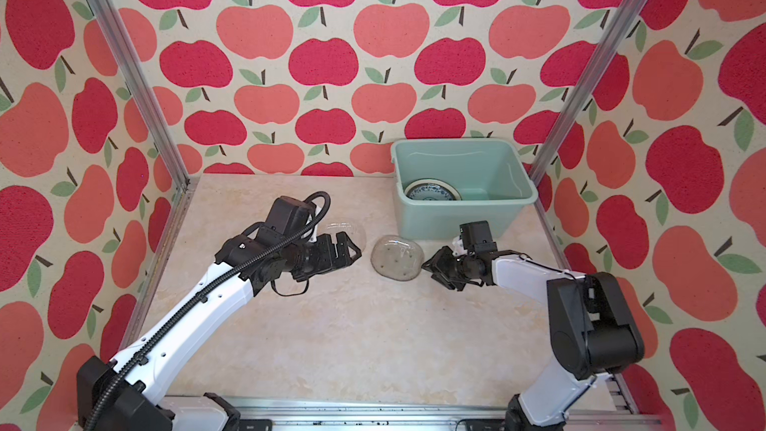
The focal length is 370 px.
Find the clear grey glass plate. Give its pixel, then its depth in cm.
(395, 257), 104.7 cm
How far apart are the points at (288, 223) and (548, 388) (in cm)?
49.5
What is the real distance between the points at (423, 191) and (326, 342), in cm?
54.3
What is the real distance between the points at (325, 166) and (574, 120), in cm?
75.3
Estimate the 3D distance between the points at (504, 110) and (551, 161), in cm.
25.1
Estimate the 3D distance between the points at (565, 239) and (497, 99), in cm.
46.9
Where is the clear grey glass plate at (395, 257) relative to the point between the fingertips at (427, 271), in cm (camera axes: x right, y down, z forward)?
-7.5, -2.9, 6.9
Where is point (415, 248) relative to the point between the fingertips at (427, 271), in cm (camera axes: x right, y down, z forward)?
-1.7, -5.3, 7.1
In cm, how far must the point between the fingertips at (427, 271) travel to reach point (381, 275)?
12.1
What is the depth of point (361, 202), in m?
1.180
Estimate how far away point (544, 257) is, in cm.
105.8
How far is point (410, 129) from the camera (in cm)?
113.2
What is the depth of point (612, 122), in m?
0.907
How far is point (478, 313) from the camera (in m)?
0.936
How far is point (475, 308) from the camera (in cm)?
94.5
